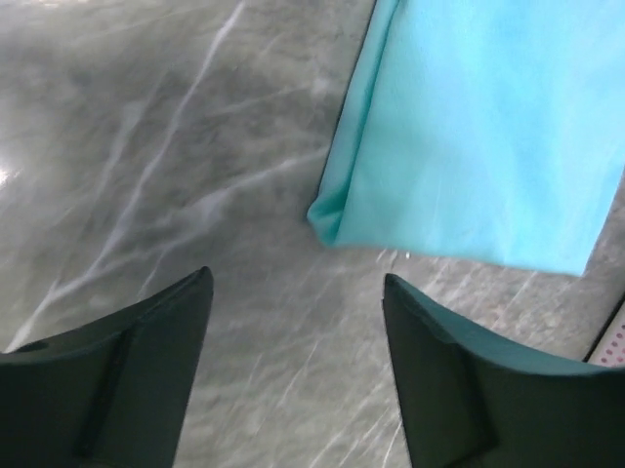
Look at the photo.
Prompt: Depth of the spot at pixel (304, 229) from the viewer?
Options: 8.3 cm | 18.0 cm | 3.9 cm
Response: 18.0 cm

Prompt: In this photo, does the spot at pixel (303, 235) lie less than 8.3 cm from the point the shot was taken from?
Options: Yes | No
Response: No

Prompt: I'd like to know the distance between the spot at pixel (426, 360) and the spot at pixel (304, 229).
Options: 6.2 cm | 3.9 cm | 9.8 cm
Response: 9.8 cm

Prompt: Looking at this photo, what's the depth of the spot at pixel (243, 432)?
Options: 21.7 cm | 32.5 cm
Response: 21.7 cm

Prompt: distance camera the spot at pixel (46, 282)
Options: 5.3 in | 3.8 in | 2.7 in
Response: 5.3 in

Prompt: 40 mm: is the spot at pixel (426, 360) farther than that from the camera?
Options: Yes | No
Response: Yes

